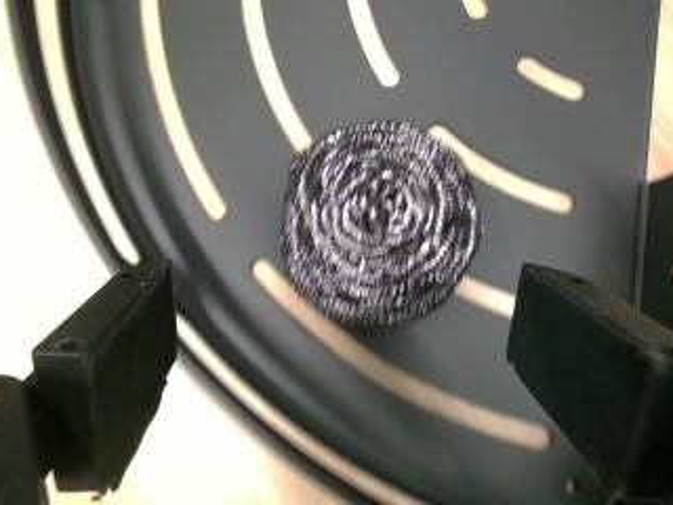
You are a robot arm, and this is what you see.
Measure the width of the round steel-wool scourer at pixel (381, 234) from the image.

I'd estimate 57 millimetres.

